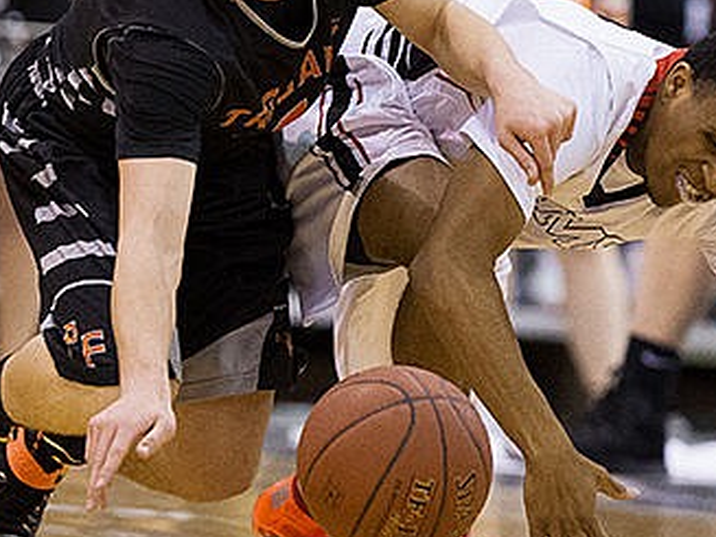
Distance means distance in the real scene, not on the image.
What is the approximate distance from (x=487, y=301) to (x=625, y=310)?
26.4 ft

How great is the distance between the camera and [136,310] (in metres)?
7.19

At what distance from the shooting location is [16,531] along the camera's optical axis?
27.5ft

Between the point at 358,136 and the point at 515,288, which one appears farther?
the point at 515,288

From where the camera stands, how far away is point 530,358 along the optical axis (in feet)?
61.9

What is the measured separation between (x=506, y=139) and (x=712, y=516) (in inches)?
178

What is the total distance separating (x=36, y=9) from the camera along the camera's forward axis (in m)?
16.6

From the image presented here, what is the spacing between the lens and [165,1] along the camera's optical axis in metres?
7.75

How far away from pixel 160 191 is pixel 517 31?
1373mm

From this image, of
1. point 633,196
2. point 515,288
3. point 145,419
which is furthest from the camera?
point 515,288

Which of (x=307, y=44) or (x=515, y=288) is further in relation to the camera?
(x=515, y=288)

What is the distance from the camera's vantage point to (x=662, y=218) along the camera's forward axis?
8.47 meters

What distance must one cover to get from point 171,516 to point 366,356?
167 cm

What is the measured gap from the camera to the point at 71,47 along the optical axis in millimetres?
8152

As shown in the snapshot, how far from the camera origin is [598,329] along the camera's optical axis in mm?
15379

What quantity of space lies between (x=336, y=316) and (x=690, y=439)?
9109mm

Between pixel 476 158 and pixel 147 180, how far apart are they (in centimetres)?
82

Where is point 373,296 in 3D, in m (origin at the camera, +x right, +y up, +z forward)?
(0.03, -0.05, 9.03)

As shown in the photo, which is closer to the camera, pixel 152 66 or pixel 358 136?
pixel 152 66

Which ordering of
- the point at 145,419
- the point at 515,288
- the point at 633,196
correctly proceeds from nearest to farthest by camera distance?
the point at 145,419 → the point at 633,196 → the point at 515,288

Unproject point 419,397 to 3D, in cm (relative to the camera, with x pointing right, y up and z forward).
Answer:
(9, -18, 770)

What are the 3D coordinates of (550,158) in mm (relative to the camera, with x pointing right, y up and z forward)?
(273, 155, 7725)

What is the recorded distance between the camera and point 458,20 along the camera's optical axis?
8290 millimetres
